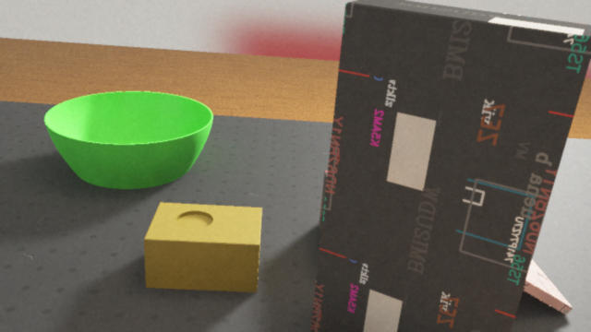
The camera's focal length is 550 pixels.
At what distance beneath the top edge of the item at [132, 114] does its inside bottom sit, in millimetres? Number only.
47
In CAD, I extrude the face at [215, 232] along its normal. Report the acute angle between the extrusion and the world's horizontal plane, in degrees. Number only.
90
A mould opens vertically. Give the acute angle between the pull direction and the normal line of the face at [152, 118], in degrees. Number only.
66
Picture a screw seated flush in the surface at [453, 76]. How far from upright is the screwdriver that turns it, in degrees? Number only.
90
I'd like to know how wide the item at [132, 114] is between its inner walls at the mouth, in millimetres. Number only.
147
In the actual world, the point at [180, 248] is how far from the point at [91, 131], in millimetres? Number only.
264
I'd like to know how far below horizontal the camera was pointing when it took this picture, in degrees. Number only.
24
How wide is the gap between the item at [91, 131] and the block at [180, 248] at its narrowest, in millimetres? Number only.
80
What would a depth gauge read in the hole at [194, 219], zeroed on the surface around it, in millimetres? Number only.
3
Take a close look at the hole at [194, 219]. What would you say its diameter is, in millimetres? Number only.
25
